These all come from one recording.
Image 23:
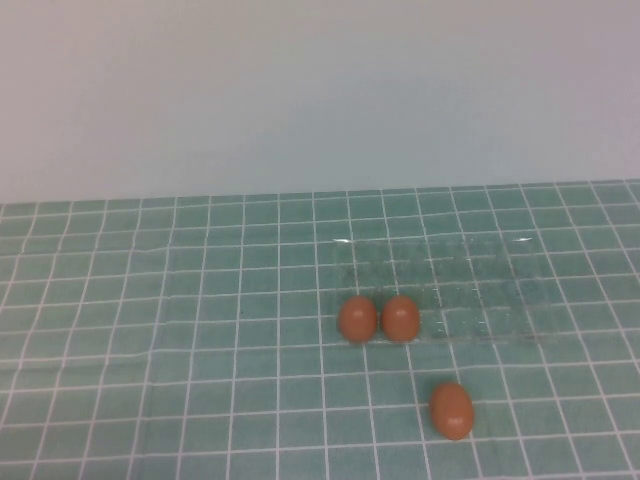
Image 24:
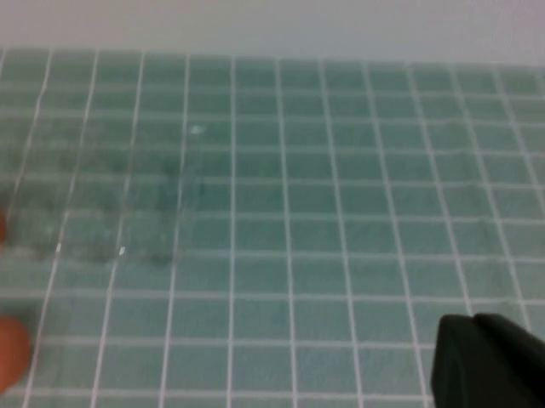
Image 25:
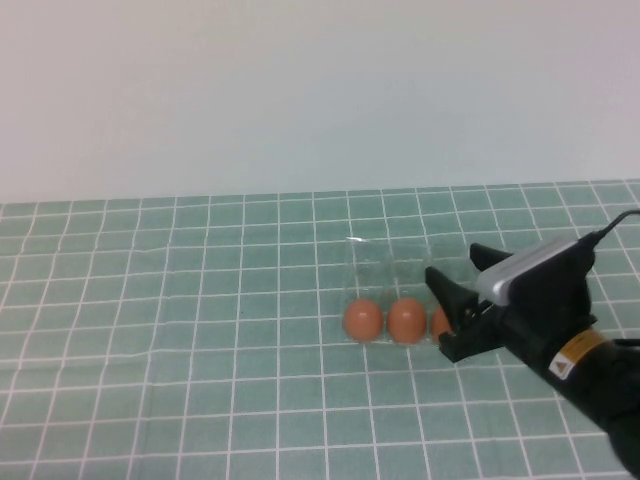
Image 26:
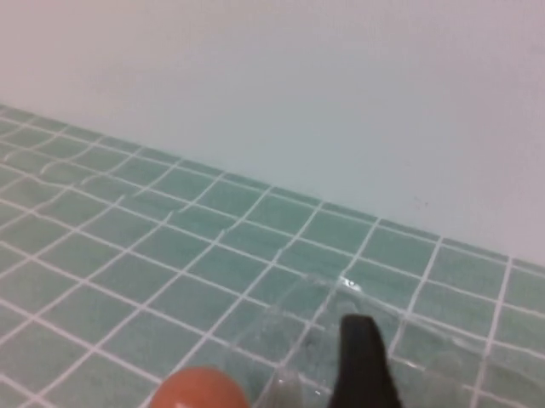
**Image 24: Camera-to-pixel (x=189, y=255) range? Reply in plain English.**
About 43.5 centimeters.

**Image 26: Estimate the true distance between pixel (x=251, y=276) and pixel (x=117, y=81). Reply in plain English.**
Roughly 23.0 centimeters in a straight line.

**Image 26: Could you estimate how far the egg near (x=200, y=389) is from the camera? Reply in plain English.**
Roughly 21.1 centimeters.

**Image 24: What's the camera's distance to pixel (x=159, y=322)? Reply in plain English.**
About 40.5 centimeters from the camera.

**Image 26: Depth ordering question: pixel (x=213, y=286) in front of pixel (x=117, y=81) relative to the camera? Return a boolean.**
True

